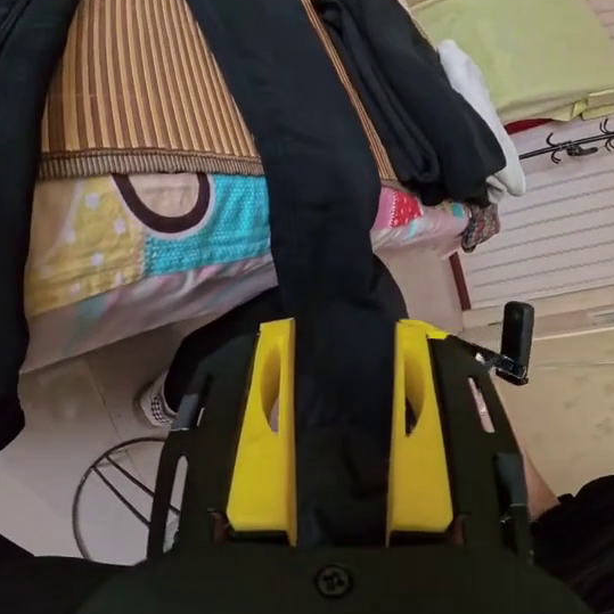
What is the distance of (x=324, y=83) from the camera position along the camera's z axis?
33.3cm

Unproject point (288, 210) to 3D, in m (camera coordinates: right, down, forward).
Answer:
(-0.019, -0.093, 0.304)

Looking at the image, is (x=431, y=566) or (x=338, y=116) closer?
(x=431, y=566)

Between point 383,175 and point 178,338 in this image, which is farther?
point 178,338

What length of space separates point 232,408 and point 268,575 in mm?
47

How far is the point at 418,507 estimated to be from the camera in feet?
0.19

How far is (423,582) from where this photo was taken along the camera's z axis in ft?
0.13

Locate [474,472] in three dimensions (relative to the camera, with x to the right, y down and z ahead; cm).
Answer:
(3.9, 3.9, 6.2)

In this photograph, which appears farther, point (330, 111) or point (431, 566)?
point (330, 111)

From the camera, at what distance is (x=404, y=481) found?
0.06m

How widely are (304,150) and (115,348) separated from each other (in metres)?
0.76

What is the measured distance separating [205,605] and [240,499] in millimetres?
26

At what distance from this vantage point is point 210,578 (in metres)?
0.04

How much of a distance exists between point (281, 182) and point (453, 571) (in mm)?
307

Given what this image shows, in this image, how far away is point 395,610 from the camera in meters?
0.04

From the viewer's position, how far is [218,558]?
47 millimetres

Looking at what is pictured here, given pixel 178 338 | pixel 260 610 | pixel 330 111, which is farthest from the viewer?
pixel 178 338

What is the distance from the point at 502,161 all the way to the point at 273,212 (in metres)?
0.49

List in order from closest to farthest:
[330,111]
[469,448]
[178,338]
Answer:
[469,448] < [330,111] < [178,338]

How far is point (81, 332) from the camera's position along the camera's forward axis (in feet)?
0.81

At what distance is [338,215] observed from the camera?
0.31 metres

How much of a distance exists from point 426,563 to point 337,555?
16 millimetres

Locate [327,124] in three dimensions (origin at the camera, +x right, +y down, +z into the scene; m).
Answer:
(0.017, -0.199, 0.321)
